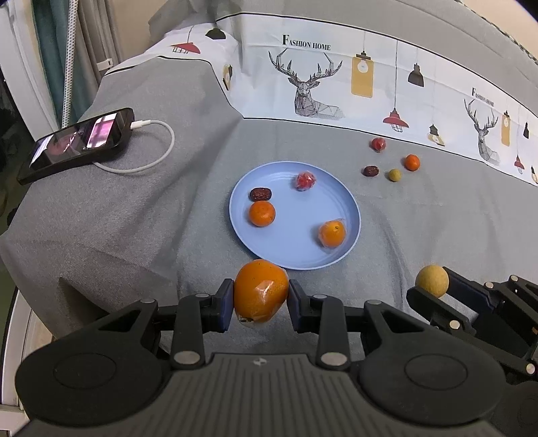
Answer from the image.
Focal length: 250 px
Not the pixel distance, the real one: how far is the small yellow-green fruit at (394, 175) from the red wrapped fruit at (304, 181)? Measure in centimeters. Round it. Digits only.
21
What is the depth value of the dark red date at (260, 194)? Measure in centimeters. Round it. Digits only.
38
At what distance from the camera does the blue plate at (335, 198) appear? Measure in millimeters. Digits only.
402
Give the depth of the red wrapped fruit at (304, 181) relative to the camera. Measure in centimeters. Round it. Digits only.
40
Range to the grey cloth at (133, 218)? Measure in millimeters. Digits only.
211
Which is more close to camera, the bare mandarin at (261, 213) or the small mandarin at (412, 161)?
bare mandarin
